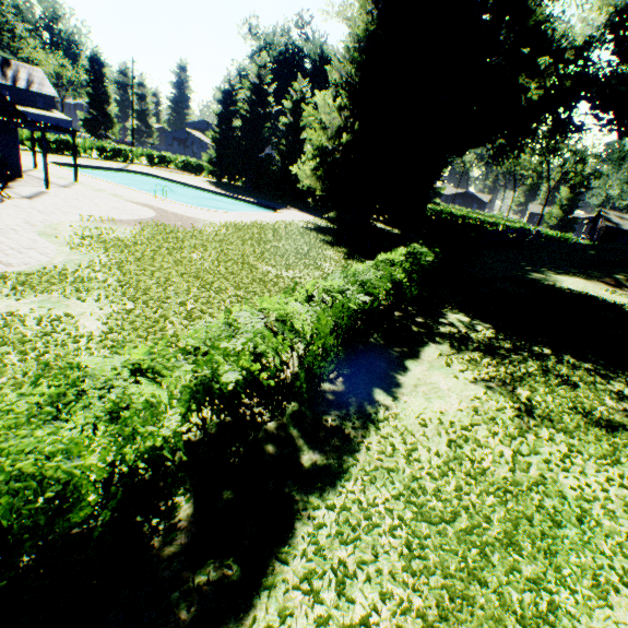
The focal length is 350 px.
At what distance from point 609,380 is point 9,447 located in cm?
1077

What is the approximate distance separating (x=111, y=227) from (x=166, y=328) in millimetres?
9356

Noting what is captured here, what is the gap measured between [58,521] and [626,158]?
2382 inches

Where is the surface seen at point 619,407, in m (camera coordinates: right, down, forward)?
(6.21, 1.90, 6.99)

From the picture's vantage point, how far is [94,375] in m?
3.24

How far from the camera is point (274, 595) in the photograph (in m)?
3.28

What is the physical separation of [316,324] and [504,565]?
3.55 meters

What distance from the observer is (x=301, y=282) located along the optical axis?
12.6m

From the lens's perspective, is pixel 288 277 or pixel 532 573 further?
pixel 288 277

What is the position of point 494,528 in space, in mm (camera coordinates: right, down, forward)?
(2115, 2500, 4126)

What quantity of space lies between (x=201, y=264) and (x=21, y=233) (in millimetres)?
5954

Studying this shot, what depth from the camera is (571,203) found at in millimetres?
70371

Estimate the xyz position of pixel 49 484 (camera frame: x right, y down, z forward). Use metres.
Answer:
(-1.73, 1.11, 2.37)

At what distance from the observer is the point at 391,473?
4859 millimetres

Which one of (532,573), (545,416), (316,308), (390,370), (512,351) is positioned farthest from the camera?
(512,351)

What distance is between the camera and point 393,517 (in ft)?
13.5

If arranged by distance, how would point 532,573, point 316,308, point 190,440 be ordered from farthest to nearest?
point 316,308 > point 190,440 > point 532,573

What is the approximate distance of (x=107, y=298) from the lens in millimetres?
8593

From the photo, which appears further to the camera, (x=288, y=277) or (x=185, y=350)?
(x=288, y=277)

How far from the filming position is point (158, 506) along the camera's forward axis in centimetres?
341

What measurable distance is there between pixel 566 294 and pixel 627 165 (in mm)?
42281

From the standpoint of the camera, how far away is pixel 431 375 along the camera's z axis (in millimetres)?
7751

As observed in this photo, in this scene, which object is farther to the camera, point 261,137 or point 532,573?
point 261,137
